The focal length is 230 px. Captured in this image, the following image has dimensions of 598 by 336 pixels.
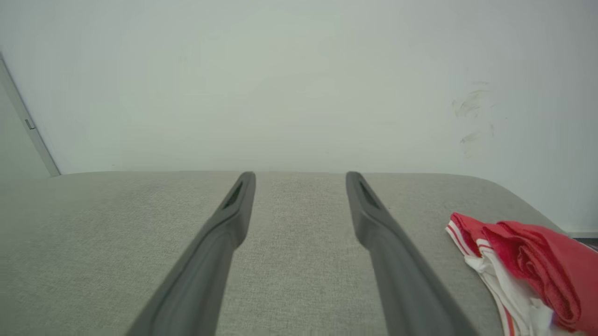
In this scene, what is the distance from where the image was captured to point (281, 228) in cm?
31.8

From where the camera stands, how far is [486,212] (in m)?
0.345

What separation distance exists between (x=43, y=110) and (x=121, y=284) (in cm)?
92.3

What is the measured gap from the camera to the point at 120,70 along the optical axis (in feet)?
2.157

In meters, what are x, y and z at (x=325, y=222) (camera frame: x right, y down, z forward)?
(0.041, 0.082, 0.328)

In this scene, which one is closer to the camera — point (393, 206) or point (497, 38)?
point (393, 206)

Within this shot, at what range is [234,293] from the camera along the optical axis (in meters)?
0.233

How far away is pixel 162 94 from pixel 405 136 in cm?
70.4

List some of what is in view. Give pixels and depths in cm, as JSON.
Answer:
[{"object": "garment", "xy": [528, 270], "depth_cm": 20.2}]

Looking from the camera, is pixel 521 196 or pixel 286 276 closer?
pixel 286 276

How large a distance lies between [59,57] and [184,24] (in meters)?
0.453

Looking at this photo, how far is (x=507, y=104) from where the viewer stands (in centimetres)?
54.9

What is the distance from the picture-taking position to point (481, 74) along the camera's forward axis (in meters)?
0.532

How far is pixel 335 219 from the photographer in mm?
333

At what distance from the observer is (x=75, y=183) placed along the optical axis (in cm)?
51.8

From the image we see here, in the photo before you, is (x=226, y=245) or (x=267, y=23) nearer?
(x=226, y=245)

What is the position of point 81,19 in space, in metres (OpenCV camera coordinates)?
(-0.611, -0.412, 0.611)

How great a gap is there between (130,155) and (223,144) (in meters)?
0.357
